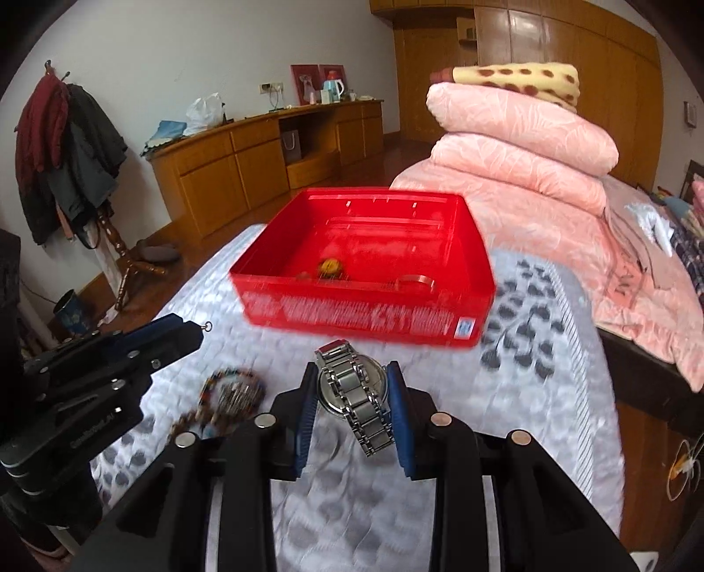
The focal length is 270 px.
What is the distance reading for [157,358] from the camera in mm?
111

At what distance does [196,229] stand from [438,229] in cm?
143.9

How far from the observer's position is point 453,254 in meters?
0.348

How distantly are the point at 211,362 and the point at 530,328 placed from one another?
13.23 inches

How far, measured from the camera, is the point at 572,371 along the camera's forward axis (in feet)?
0.640

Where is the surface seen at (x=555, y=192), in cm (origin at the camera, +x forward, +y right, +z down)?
(60.4, 62.3, -32.7)

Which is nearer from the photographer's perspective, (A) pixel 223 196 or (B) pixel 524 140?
(B) pixel 524 140

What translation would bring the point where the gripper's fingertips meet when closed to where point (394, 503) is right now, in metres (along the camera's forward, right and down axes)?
(0.017, 0.028, 0.103)

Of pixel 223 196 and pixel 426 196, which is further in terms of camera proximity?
pixel 223 196

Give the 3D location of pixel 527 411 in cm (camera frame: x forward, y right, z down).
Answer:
(17.9, 14.9, 9.4)

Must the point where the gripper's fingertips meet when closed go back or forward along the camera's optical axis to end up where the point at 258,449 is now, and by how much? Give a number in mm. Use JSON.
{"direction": "back", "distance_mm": 66}

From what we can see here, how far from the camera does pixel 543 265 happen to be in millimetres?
318

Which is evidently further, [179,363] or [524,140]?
[524,140]

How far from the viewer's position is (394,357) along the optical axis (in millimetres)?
239

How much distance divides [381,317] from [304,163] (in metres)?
1.853

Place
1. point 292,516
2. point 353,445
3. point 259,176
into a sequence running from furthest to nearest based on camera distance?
point 259,176
point 353,445
point 292,516

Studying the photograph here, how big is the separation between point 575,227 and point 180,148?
170.2cm

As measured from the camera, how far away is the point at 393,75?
2824 millimetres

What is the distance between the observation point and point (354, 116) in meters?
2.016

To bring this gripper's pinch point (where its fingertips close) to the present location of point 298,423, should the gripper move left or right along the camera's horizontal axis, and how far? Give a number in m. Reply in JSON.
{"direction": "left", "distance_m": 0.018}

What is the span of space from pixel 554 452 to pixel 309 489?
0.195m

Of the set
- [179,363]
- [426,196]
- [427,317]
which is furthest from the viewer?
[426,196]

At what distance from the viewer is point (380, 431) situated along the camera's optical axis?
104mm

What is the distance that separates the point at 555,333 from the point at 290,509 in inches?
11.80

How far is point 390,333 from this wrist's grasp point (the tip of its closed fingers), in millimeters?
116

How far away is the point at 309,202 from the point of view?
1.317 ft

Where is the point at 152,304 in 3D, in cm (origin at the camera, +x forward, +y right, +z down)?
(112.7, -103.7, 2.4)
